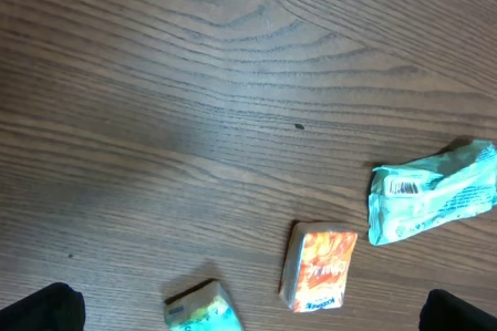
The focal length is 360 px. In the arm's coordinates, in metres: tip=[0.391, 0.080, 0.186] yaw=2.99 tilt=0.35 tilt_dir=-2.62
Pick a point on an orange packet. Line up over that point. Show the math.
Orange packet: at (321, 244)
Spot straight below the gripper: (179, 164)
Gap right in the image ≈ 0.112 m
Gap up in the image ≈ -0.068 m
Image right, in the arm's axes = (cos(yaw), sin(yaw)) = (cos(2.99), sin(2.99)) = (-0.989, 0.151)
Image up, in the arm's axes = (-sin(yaw), cos(yaw)) = (-0.151, -0.989)
Move = gap right * image right + gap up * image up = 0.112 * (-0.989, 0.151) + (-0.068) * (-0.151, -0.989) = (-0.101, 0.084) m
Target = tip + move = (0.391, 0.080) + (-0.101, 0.084) = (0.290, 0.164) m
Length of the move = sqrt((-0.101)^2 + 0.084^2) = 0.131 m
Already lined up (within 0.02 m)? 0.131 >= 0.02, so no
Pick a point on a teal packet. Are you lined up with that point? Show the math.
Teal packet: at (437, 189)
Spot straight below the gripper: (179, 164)
Gap right in the image ≈ 0.217 m
Gap up in the image ≈ -0.027 m
Image right, in the arm's axes = (cos(yaw), sin(yaw)) = (cos(2.99), sin(2.99)) = (-0.989, 0.151)
Image up, in the arm's axes = (-sin(yaw), cos(yaw)) = (-0.151, -0.989)
Move = gap right * image right + gap up * image up = 0.217 * (-0.989, 0.151) + (-0.027) * (-0.151, -0.989) = (-0.211, 0.059) m
Target = tip + move = (0.391, 0.080) + (-0.211, 0.059) = (0.180, 0.139) m
Length of the move = sqrt((-0.211)^2 + 0.059^2) = 0.219 m
Lined up (within 0.02 m)? 0.219 >= 0.02, so no
